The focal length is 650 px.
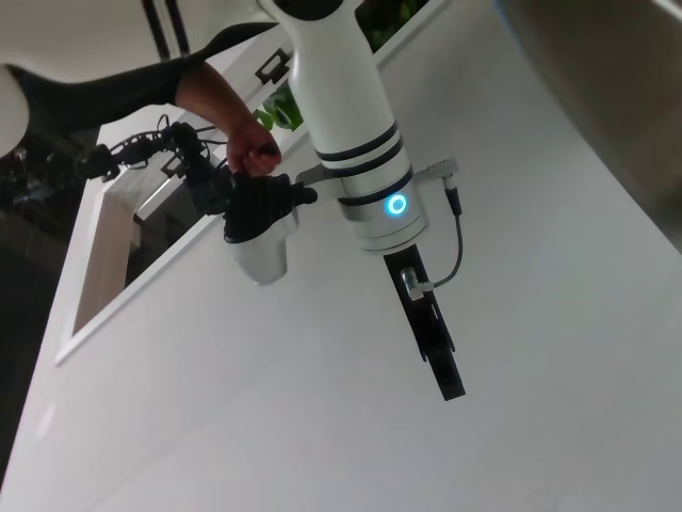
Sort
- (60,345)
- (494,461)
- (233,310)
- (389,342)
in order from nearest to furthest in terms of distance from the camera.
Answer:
(494,461) → (389,342) → (233,310) → (60,345)

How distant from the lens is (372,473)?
2.381 ft

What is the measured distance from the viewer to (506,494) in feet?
1.997

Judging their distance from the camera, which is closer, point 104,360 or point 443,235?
point 443,235

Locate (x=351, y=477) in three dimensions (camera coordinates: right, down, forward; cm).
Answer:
(2.0, 24.8, 74.1)

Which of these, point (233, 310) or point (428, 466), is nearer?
point (428, 466)

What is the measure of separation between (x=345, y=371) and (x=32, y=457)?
749 mm

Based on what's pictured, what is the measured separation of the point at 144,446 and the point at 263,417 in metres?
0.261

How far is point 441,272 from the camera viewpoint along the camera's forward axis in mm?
803

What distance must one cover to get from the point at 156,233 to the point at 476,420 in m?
1.119

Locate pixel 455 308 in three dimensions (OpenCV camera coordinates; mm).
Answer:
(143, 59, 762)

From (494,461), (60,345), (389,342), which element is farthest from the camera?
(60,345)

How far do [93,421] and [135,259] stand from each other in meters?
0.543

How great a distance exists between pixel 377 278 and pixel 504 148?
23.4cm

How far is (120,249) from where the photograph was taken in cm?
160.2

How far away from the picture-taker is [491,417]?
0.660m

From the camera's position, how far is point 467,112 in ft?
2.994

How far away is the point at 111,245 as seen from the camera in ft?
5.182

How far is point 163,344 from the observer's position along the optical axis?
1133mm

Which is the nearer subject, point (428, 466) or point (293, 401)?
point (428, 466)

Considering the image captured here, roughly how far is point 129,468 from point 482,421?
611mm

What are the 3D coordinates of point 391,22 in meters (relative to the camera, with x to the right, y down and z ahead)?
(0.104, -0.427, 1.182)

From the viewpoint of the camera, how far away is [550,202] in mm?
747
